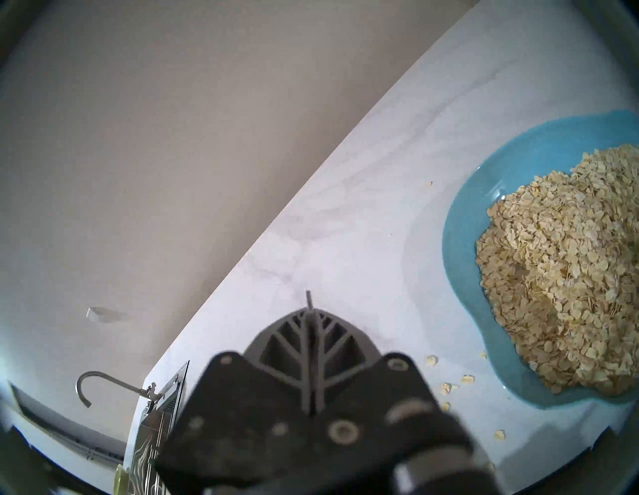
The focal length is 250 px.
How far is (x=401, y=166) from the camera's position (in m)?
0.410

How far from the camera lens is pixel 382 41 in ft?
2.326

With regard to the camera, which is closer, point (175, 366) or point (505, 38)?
point (505, 38)

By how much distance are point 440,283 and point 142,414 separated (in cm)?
131.8

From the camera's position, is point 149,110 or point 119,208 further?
point 119,208

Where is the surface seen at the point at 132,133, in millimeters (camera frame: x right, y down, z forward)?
(-610, -370, 713)

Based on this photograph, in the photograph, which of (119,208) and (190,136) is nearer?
(190,136)

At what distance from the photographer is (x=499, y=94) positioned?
0.307 meters

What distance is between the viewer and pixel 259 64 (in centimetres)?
69.5

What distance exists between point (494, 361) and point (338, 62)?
89.5 cm

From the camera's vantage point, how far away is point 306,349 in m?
0.090

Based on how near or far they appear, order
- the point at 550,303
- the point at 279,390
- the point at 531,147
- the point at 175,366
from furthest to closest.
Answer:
the point at 175,366 → the point at 531,147 → the point at 550,303 → the point at 279,390

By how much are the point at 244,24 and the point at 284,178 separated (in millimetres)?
505

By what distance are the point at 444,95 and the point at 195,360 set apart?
927 millimetres

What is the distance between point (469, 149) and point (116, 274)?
129.0 cm

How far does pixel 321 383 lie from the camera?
0.071 meters

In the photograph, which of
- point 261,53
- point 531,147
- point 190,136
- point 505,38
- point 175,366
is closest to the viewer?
point 531,147

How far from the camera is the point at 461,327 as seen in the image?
20.1 centimetres

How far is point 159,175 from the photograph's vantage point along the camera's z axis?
2.633 feet

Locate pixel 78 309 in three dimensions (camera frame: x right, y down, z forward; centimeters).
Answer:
(-119.6, 32.7, 100.6)

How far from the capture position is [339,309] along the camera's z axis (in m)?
0.339

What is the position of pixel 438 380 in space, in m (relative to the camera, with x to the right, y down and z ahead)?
(0.105, 0.116, 0.191)

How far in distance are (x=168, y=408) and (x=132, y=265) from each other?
605 millimetres
